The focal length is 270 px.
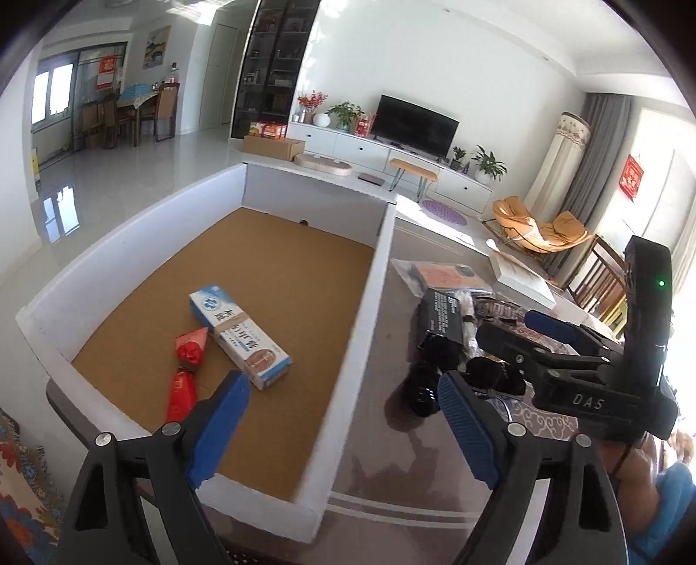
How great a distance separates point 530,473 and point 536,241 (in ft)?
7.84

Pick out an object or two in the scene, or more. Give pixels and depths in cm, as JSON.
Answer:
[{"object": "red packet", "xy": [186, 369], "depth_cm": 21.9}, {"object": "blue-and-white carton", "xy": [239, 335], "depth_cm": 26.0}, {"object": "white open box", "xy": [357, 339], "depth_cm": 20.8}]

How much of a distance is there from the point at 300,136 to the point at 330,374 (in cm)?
314.9

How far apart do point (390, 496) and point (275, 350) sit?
18.3 centimetres

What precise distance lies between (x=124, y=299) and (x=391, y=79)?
327.5 centimetres

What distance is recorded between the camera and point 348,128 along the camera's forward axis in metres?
2.60

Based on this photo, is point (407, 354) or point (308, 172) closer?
point (407, 354)

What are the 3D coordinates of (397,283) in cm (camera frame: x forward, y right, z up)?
(44.0, 9.5, 2.8)

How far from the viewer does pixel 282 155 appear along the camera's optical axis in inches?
99.93

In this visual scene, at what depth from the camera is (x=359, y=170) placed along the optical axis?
275.8cm

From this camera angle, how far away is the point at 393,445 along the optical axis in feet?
0.78

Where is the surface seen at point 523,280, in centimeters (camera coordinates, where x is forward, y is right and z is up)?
(55.9, 45.7, 5.0)

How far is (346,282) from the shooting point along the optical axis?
40.9 cm

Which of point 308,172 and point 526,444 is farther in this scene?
point 308,172

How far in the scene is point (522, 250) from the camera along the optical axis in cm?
234.8

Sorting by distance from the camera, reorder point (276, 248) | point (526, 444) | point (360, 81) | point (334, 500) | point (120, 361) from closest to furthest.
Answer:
point (526, 444) < point (334, 500) < point (120, 361) < point (276, 248) < point (360, 81)

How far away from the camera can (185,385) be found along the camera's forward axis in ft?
0.66

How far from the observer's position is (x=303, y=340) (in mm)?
312
